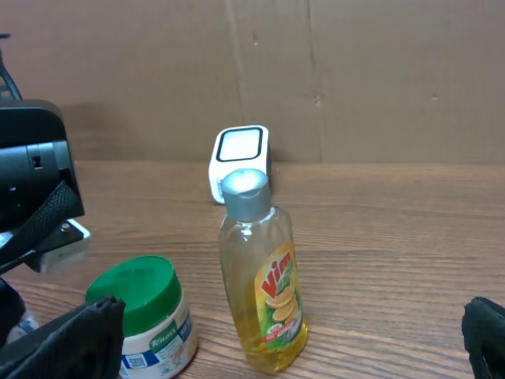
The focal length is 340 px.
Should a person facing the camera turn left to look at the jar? No.
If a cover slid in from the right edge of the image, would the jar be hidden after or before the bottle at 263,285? After.
